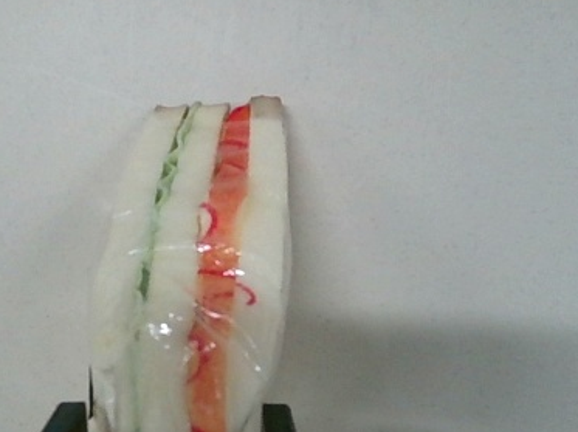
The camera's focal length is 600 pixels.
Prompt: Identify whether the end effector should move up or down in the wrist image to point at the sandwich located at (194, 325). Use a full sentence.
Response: To point right at the sandwich located at (194, 325), the image-frame shift for the gripper is up.

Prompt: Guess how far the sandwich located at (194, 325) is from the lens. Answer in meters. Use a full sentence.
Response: The camera sees the sandwich located at (194, 325) at a depth of 0.141 metres.

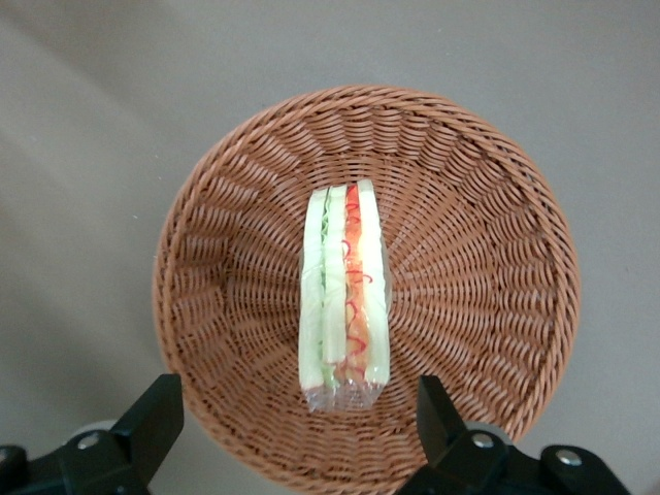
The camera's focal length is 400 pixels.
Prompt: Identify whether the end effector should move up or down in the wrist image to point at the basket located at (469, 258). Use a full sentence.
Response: To point right at the basket located at (469, 258), the image-frame shift for the gripper is up.

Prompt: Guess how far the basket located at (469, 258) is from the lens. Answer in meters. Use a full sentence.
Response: The camera sees the basket located at (469, 258) at a depth of 0.310 metres.

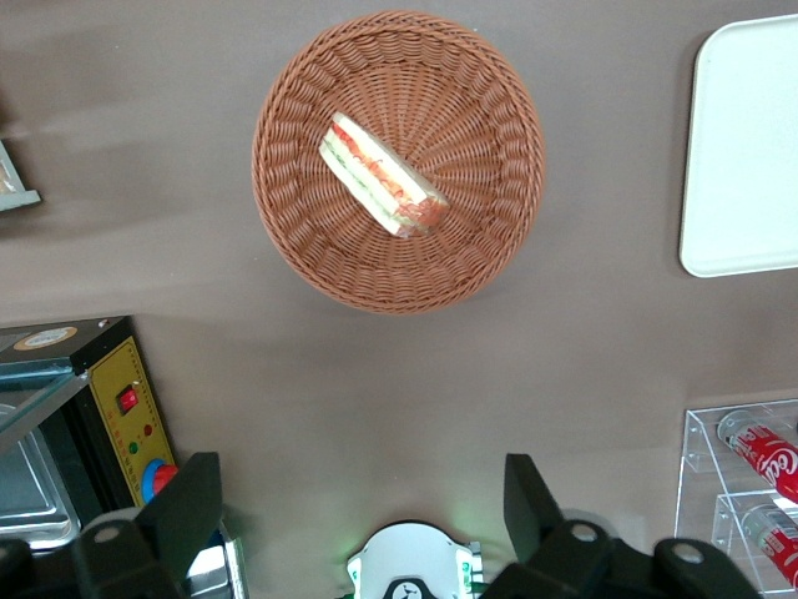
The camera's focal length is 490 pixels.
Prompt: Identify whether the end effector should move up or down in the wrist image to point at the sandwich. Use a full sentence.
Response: To point right at the sandwich, the image-frame shift for the gripper is up.

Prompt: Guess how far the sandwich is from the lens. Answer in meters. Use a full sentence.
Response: The camera sees the sandwich at a depth of 0.443 metres.

